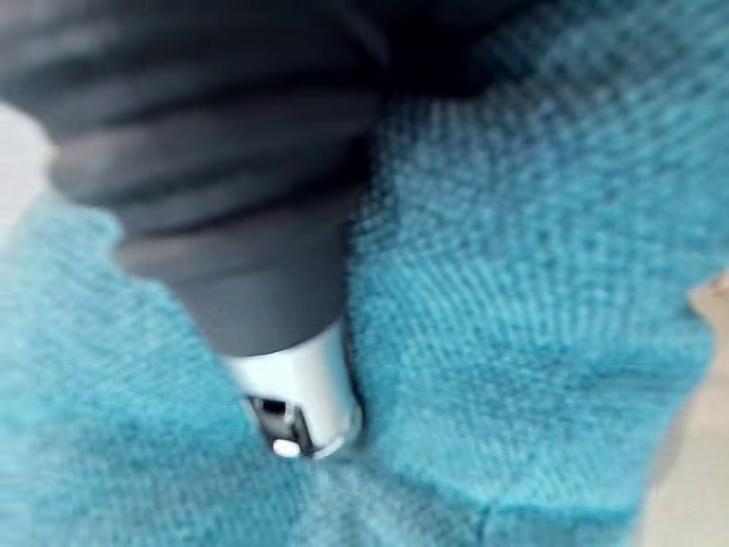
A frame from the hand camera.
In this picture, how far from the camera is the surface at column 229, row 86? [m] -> 0.053
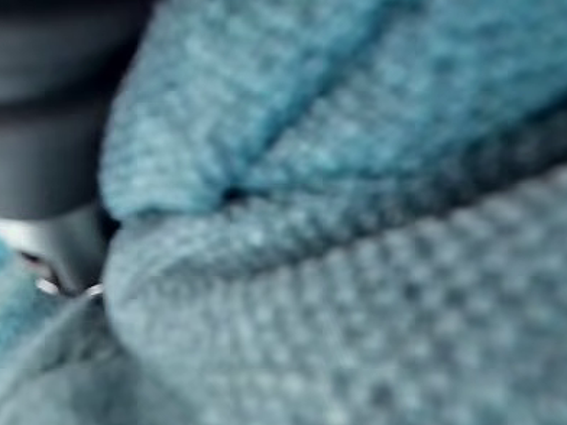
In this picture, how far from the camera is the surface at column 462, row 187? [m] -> 0.065
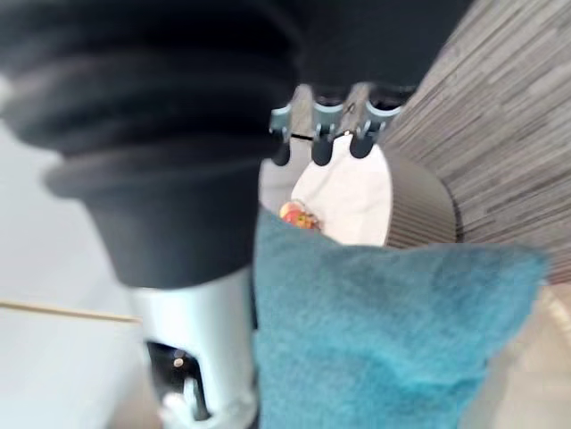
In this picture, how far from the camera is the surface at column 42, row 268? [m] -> 0.793
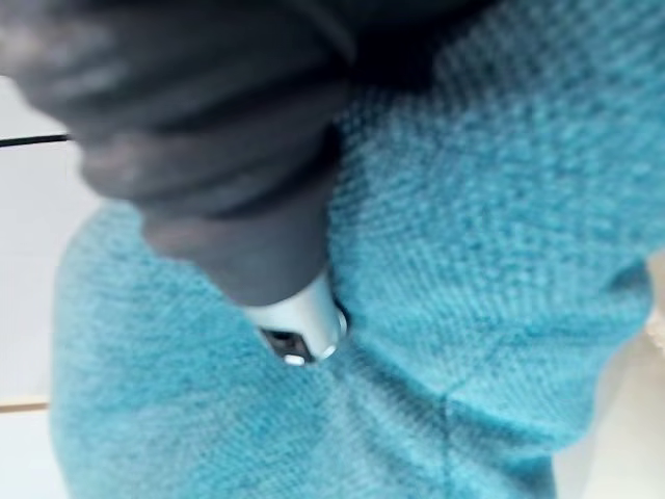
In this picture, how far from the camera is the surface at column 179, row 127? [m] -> 0.051
